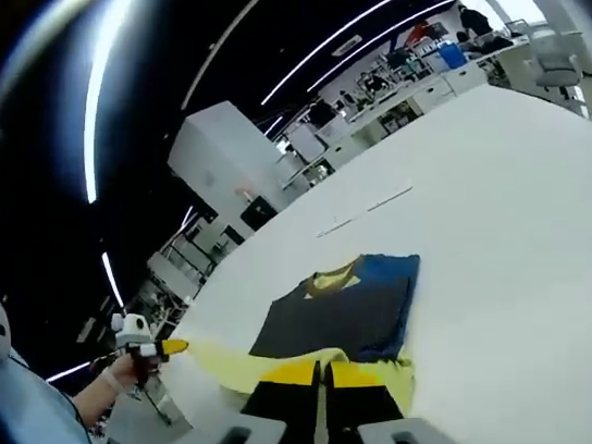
Distance of the spot at (x=180, y=381) from the lens? Answer in inches. Number only. -> 23.6
Compare the spot at (x=152, y=320) with the spot at (x=165, y=271): which one is closer to the camera? -> spot at (x=152, y=320)
The spot at (x=207, y=135) and the spot at (x=200, y=332): which of them is farther from the lens? -> spot at (x=207, y=135)
From where this photo was taken, how far away is the spot at (x=330, y=263)? Answer in inches. Number only. -> 18.2
Work out how far the spot at (x=341, y=328) is from the camera's viewpoint. Answer in inches. Number only. -> 11.0
The spot at (x=152, y=320) to the spot at (x=330, y=263), how far? Answer in inches. Number only. -> 241.8
